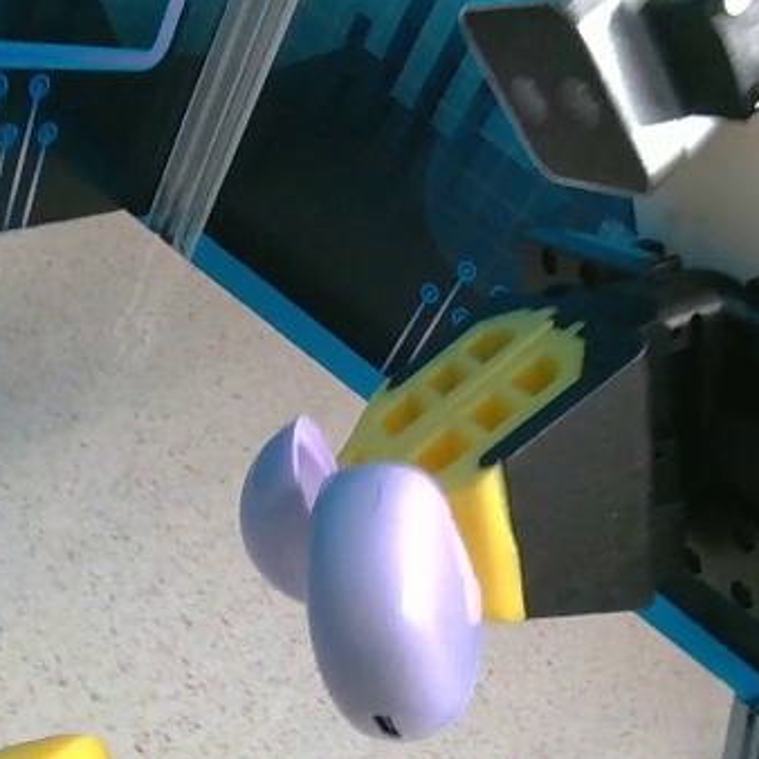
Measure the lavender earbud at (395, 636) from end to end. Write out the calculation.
True span ≈ 4.3 cm
Edge pixels: (395, 465), (395, 737)
Span in pixels = 737 - 465 = 272 px
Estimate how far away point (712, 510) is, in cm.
18.6
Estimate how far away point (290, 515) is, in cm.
14.6
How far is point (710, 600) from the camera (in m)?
0.796
